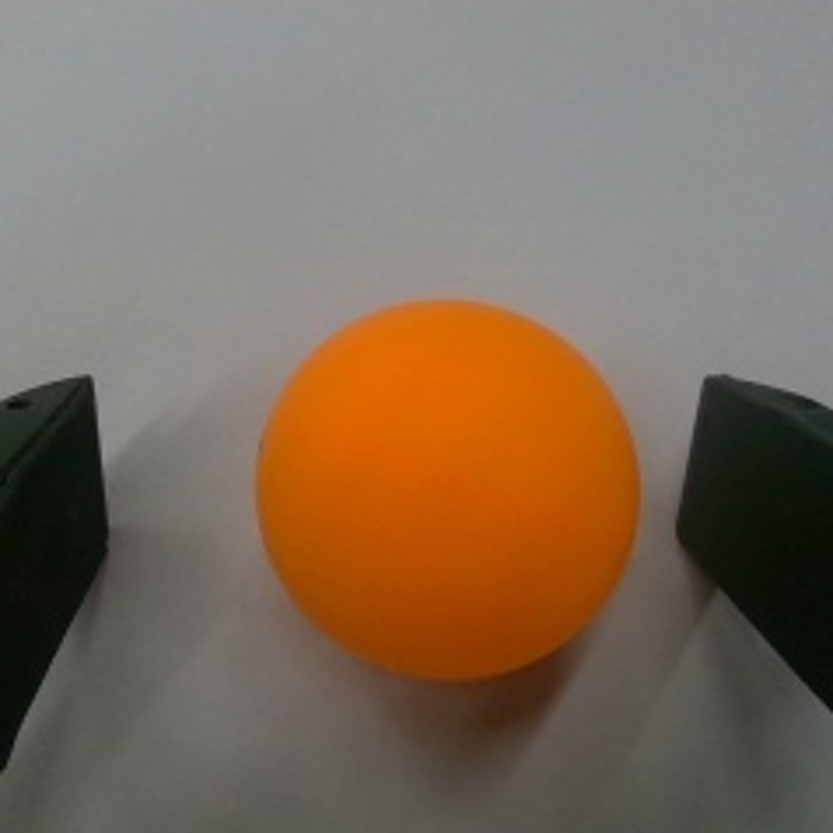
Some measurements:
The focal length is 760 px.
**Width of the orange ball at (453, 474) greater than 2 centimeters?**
Yes

